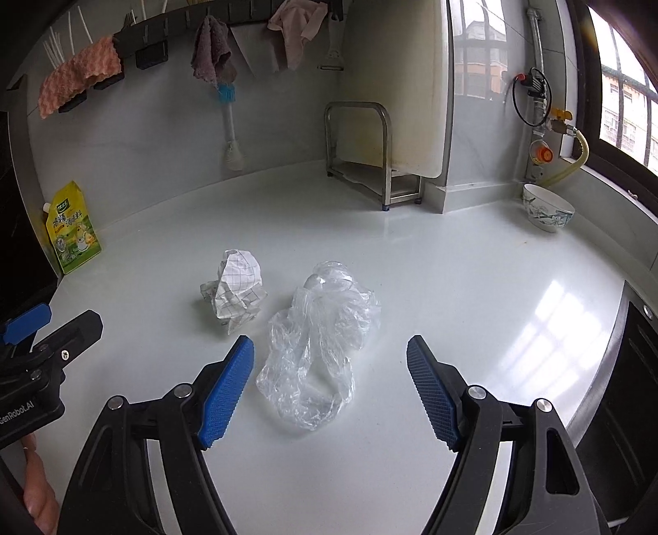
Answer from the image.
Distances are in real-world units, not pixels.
I'd like to know the distance between point (144, 161) and point (180, 106). 12.5 centimetres
Given 20 centimetres, is point (144, 161) nearer the camera than that? (Y/N) N
How far are point (177, 357) and point (476, 191) from each other? 49.4 centimetres
Guess how far point (177, 357) is from the lens. 19.1 centimetres
Report the point-to-point distance between point (338, 396) and point (452, 216). 33.0 centimetres
